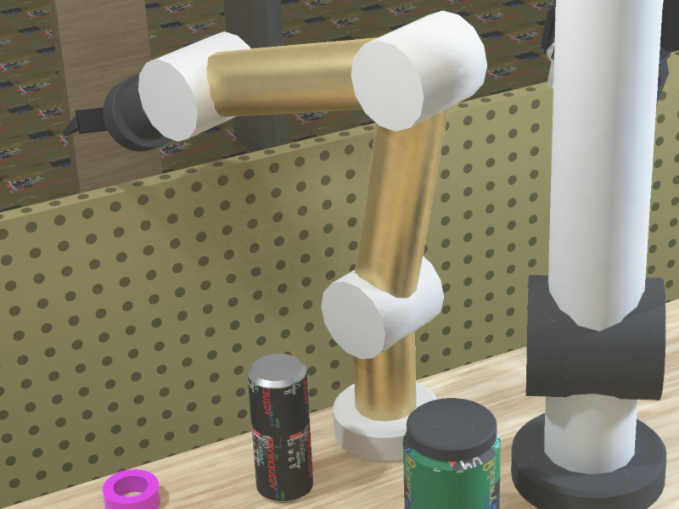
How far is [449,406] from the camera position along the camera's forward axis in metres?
1.367

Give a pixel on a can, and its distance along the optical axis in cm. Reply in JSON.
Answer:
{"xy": [280, 427], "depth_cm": 141.5}

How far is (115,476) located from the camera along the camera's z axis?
1.475 meters

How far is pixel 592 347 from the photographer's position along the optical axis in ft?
4.425

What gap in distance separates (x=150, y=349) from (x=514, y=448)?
48.4 cm

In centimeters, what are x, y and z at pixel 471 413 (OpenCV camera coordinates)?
(11.3, 13.6, 135.7)

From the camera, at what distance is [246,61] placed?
1.404 meters

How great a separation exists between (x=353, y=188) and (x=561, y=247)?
501 mm

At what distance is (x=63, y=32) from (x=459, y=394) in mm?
1726

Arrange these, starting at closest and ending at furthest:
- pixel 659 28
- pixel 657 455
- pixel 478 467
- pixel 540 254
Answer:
pixel 659 28, pixel 478 467, pixel 657 455, pixel 540 254

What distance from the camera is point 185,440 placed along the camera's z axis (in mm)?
1840

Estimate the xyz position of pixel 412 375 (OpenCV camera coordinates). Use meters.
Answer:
(0.069, 0.114, 1.502)

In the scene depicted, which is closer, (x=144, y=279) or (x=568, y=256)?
(x=568, y=256)

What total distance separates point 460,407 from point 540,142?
0.601 meters

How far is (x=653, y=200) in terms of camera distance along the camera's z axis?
2.009m

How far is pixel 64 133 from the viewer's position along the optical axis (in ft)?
5.357

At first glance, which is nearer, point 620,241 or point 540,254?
point 620,241

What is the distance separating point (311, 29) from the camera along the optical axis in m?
5.051
